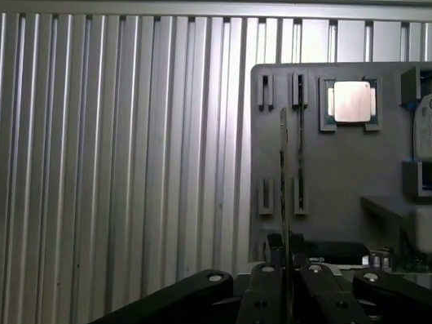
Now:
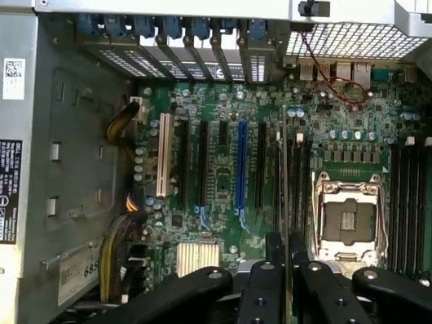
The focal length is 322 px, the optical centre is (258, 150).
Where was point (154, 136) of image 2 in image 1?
out of view
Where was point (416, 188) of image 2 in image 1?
out of view
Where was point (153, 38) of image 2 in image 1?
out of view
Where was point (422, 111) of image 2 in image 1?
out of view
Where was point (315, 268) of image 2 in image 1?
on the gripper
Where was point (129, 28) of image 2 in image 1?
out of view
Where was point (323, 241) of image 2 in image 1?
out of view
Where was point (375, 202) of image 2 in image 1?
out of view
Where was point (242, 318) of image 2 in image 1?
on the gripper
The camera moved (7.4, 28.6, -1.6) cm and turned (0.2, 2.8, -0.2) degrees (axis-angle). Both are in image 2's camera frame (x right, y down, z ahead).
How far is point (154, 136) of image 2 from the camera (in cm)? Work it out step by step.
Match in image 1: out of view, so can't triangulate
Depth by eye ~ 34.1 cm
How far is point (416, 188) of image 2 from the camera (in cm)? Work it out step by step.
Match in image 1: out of view, so can't triangulate
Depth by eye ~ 34.1 cm
